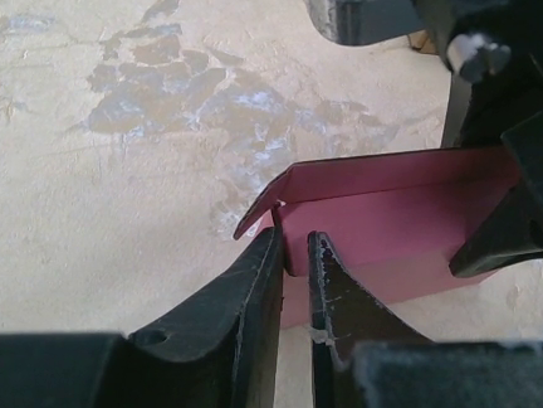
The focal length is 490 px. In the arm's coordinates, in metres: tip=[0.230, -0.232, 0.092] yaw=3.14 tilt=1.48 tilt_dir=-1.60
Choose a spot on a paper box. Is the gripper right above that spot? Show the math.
Paper box: pixel (397, 213)
Going straight down, the gripper lands at: (293, 247)
Gap right in the image: about 0.036 m
Gap up in the image: about 0.017 m
Image right, in the arm's axes = (cos(yaw), sin(yaw)) = (cos(3.14), sin(3.14)) = (-1.000, 0.002)
Image up, in the arm's axes = (-sin(yaw), cos(yaw)) = (-0.002, -1.000)
Move = gap right * image right + gap up * image up = 0.036 * (-1.000, 0.002) + 0.017 * (-0.002, -1.000) = (-0.036, -0.017) m
New position = tip + move = (0.230, -0.232) + (-0.036, -0.017) = (0.194, -0.249) m
Distance to move = sqrt((-0.036)^2 + (-0.017)^2) = 0.040 m
Lined up (within 0.02 m)? 0.040 >= 0.02, so no
